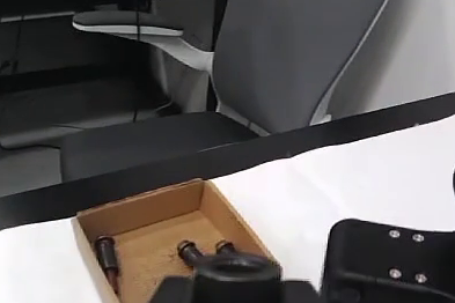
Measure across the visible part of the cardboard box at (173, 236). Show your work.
True size ≈ 16.0 cm
Endpoints: (93, 276), (233, 208)
Apparent size = sqrt((233 - 93)^2 + (276 - 208)^2) = 156 px
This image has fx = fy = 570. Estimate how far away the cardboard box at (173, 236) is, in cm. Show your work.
Distance = focal length * true size / apparent size = 570 * 16.0 / 156 = 58.5 cm
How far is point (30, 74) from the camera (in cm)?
219.5
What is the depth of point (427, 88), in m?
1.039
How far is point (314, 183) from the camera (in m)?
0.717
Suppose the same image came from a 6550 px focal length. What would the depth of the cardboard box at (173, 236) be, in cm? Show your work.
Distance = focal length * true size / apparent size = 6550 * 16.0 / 156 = 671.8 cm
